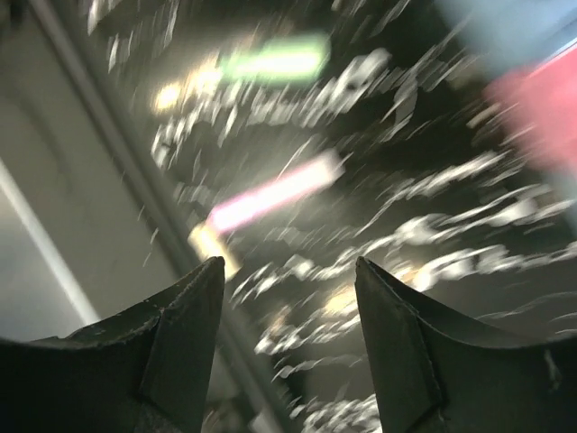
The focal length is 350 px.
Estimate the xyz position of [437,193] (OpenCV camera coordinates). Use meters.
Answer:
(0.115, -0.021, 0.279)

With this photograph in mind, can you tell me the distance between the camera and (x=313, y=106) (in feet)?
0.913

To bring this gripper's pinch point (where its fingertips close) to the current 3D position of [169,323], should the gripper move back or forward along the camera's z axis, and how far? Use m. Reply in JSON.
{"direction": "back", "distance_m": 0.065}

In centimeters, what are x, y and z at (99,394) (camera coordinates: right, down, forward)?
(-3.1, 2.8, 5.6)

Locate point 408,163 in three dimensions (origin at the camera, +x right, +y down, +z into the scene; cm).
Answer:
(9.2, -4.4, 27.7)

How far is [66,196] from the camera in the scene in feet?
1.125

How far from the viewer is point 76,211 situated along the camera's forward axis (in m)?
0.346

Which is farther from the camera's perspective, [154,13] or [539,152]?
[154,13]

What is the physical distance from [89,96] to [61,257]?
170 millimetres

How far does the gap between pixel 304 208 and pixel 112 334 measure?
0.239 m

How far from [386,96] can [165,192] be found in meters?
0.210

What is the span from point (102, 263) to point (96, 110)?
0.495ft

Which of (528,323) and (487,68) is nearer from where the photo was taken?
(487,68)

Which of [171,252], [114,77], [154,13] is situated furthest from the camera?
[171,252]

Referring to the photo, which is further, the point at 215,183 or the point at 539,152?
the point at 215,183

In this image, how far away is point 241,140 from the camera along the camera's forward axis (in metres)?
0.297

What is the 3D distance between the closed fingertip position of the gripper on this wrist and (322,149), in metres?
0.159

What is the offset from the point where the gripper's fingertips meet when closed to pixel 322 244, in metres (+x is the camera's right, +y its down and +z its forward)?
(0.028, 0.001, 0.161)

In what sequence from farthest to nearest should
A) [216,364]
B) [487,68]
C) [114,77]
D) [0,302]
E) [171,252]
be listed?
[0,302], [216,364], [171,252], [114,77], [487,68]

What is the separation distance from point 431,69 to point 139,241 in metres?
0.296

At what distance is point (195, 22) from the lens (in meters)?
0.277

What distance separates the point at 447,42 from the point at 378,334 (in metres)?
0.227

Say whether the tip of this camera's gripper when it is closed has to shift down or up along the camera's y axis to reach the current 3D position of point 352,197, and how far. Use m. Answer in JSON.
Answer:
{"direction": "up", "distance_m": 0.039}

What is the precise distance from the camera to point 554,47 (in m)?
0.232

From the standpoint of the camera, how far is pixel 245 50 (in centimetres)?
27.4

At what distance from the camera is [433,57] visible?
25.2 cm

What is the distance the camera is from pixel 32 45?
12.10 inches
